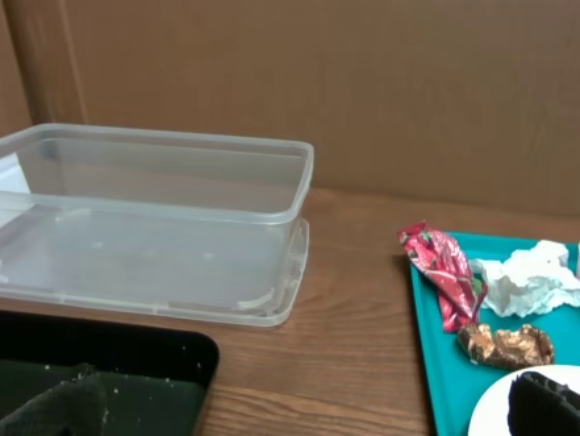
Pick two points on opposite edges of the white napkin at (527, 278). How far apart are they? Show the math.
Physical span ≈ 5.7 cm
Edges: (520, 251), (536, 313)
Apparent span = √((536 − 520)² + (313 − 251)²) = 64 px
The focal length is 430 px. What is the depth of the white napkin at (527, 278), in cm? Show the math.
Distance from the camera = focal length × physical span ÷ apparent span = 430 × 5.7 ÷ 64 = 38.3 cm
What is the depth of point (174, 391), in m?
0.295
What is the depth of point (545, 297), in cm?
37.2
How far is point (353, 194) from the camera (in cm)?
60.9
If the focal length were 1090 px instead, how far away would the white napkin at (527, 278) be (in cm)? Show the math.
Distance from the camera = focal length × physical span ÷ apparent span = 1090 × 5.7 ÷ 64 = 97.1 cm
